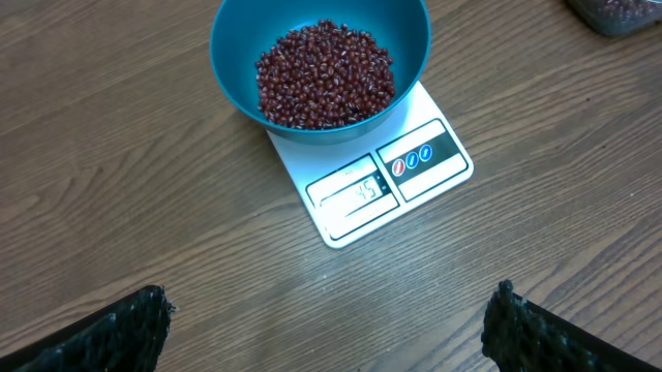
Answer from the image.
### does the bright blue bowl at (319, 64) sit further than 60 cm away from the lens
No

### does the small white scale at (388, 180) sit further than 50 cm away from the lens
No

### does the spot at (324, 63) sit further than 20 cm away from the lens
Yes

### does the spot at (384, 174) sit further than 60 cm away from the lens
No

